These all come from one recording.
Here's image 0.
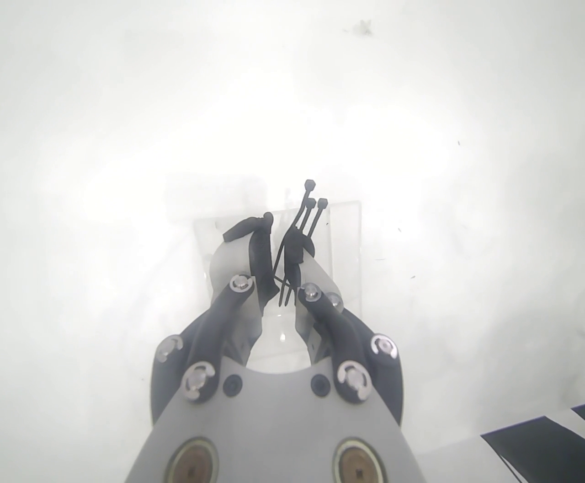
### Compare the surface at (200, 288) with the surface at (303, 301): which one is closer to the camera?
the surface at (303, 301)

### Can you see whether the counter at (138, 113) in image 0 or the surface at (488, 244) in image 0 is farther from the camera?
the surface at (488, 244) in image 0

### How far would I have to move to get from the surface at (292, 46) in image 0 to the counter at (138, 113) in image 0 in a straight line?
0.108 m

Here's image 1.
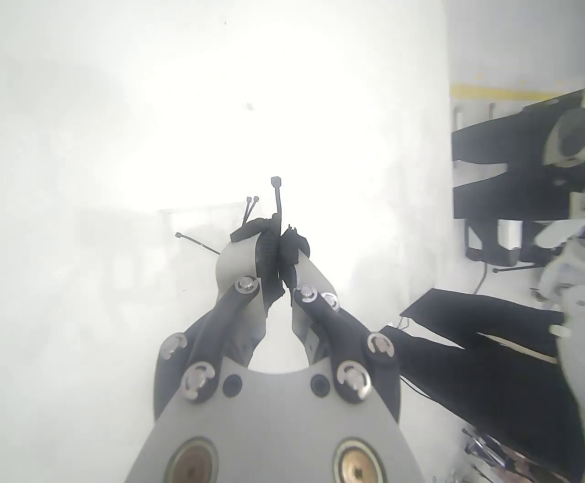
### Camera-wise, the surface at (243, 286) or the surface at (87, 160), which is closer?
the surface at (243, 286)

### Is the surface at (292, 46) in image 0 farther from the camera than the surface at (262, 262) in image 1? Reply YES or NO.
YES

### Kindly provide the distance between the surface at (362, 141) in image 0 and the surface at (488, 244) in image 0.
0.154 m

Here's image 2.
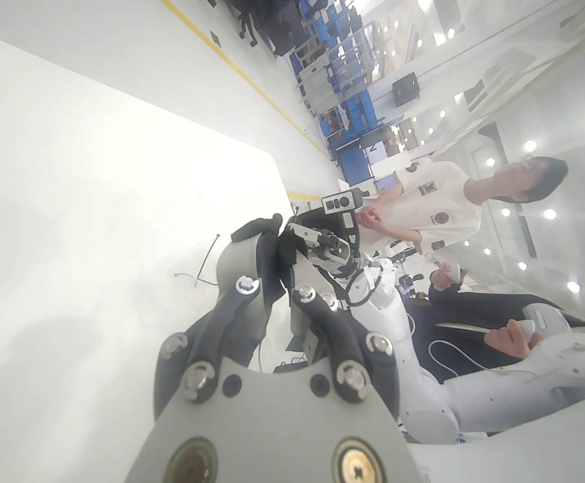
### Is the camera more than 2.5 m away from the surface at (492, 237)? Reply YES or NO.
YES

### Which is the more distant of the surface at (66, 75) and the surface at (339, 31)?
the surface at (339, 31)

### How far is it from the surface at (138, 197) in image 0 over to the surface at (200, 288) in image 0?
0.078 m

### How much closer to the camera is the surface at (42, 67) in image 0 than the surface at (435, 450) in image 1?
2.099 m

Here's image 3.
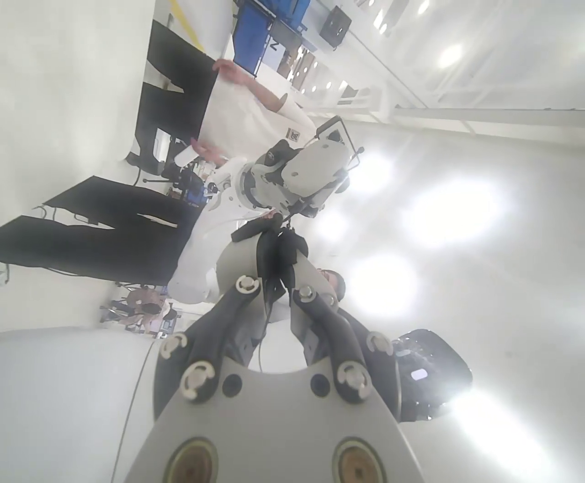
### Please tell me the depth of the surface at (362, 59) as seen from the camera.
3.088 m

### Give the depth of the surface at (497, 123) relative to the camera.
2.044 m

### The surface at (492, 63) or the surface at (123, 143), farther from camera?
the surface at (492, 63)

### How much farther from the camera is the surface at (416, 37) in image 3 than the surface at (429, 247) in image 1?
2.509 m

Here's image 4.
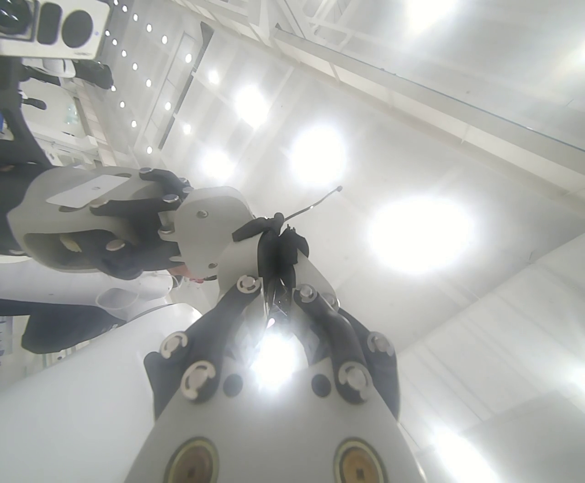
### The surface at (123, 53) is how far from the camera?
5.685 m

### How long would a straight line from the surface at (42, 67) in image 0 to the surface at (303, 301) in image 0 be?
0.199 m

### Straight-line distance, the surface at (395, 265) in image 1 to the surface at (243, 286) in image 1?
0.411 m

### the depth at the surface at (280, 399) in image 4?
0.062 m

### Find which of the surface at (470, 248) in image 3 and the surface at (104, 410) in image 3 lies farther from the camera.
the surface at (470, 248) in image 3

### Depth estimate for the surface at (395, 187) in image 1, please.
0.390 m

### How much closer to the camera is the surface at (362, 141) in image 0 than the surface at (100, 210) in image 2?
0.118 m

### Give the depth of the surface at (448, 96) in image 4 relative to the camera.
1.723 m

